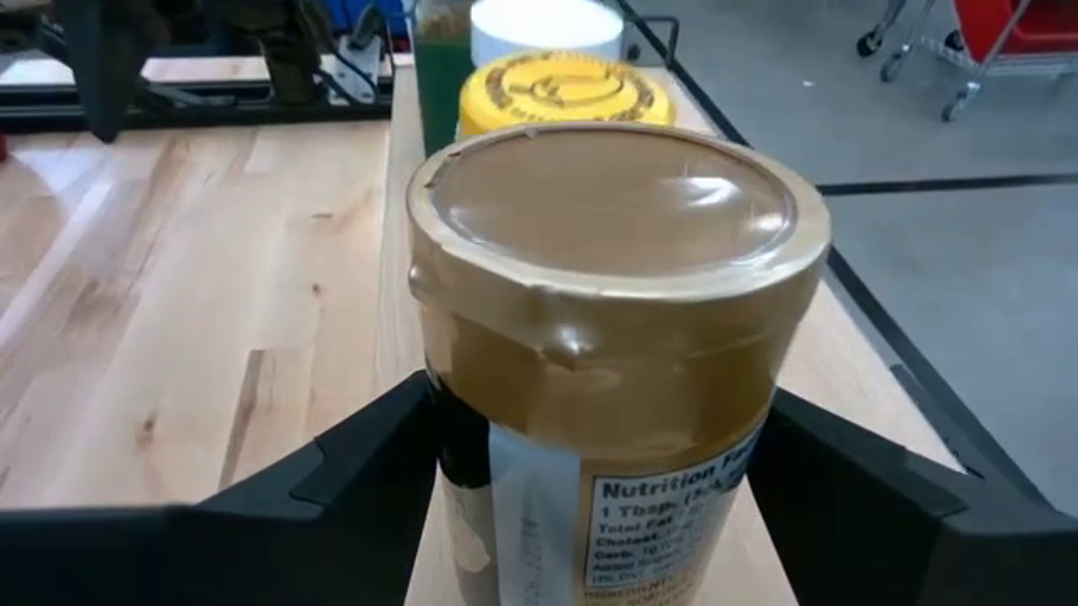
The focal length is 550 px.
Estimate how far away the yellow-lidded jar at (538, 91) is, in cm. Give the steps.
Actual size ≈ 4.4 cm
Edges: (462, 95), (657, 85)
Apparent size = √((657 - 462)² + (95 - 85)²) = 195 px
Depth = focal length × actual size / apparent size = 550 × 4.4 / 195 = 12.4 cm
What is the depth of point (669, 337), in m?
0.060
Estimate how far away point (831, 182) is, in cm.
202.7
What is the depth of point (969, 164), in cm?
217.8
